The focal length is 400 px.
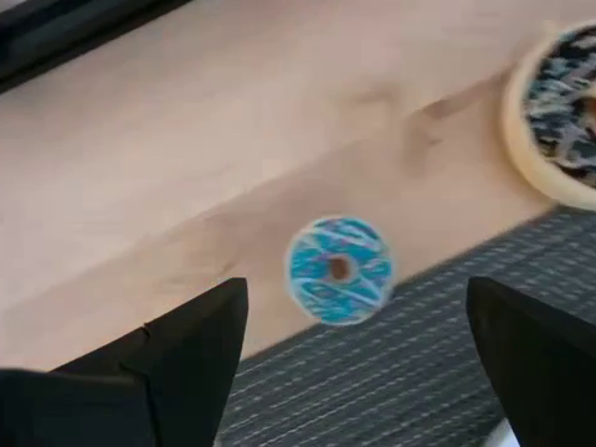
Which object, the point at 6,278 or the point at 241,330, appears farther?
the point at 6,278

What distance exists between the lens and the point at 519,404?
79 millimetres

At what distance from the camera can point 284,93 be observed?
0.636ft

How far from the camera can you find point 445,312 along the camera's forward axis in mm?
188

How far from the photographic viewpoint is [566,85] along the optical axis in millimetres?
157

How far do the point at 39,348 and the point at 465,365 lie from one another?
207 mm

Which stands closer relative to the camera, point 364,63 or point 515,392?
point 515,392

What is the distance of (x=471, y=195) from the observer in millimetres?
187

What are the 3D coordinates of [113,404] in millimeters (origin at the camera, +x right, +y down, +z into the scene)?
(-24, 23, 53)

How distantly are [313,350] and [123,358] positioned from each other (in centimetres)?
13.8

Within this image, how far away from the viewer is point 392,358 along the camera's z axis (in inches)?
7.46

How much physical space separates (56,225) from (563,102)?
0.772 ft

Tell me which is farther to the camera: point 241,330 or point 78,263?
point 78,263

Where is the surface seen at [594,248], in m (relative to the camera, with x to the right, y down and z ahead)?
(0.142, 0.012, 0.183)

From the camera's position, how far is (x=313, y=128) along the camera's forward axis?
19.3 cm

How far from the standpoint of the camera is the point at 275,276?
7.64 inches

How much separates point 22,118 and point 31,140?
0.46 inches

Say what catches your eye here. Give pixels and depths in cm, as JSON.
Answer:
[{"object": "small blue donut", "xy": [340, 270], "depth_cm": 17.4}]
